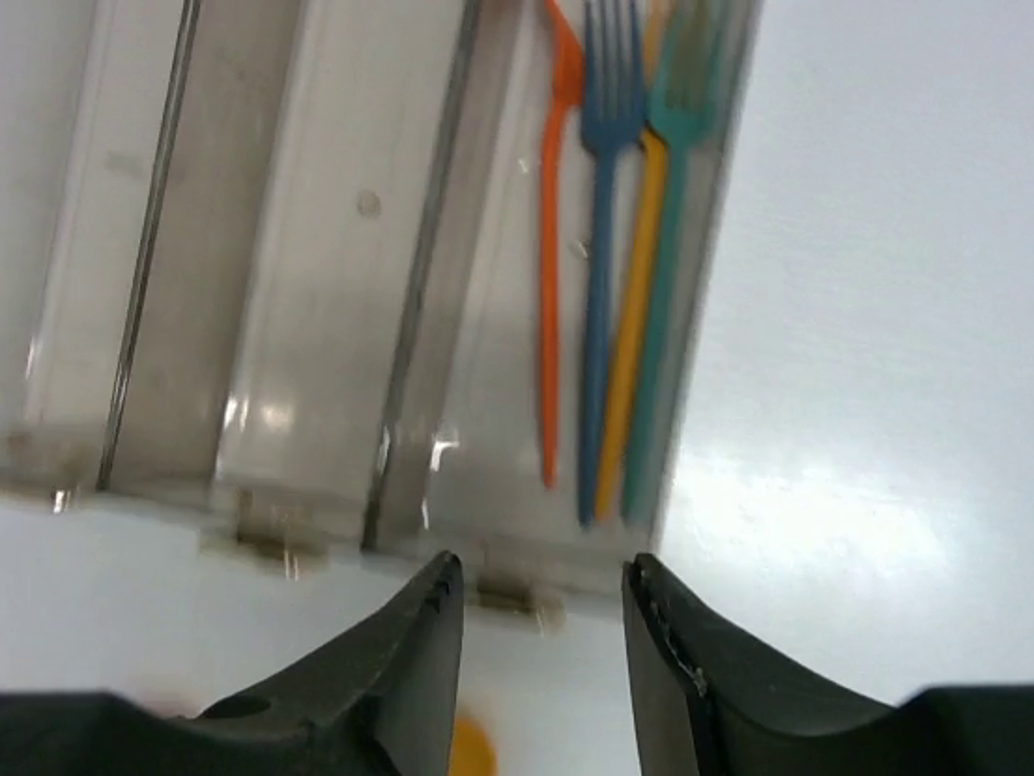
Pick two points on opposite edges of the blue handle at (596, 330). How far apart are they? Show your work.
Physical size ≈ 12.5 cm
Opposite edges: (588, 526), (605, 154)
Size in the image = √((605 − 588)² + (526 − 154)²) = 372 px
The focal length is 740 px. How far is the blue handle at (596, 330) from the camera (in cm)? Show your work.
Distance from the camera = focal length × physical size ÷ size in the image = 740 × 12.5 ÷ 372 = 24.9 cm
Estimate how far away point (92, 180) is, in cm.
26.2
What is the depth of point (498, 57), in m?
0.253
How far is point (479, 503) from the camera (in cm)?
25.6
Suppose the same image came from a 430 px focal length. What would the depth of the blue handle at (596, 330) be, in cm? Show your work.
Distance from the camera = focal length × physical size ÷ size in the image = 430 × 12.5 ÷ 372 = 14.4 cm
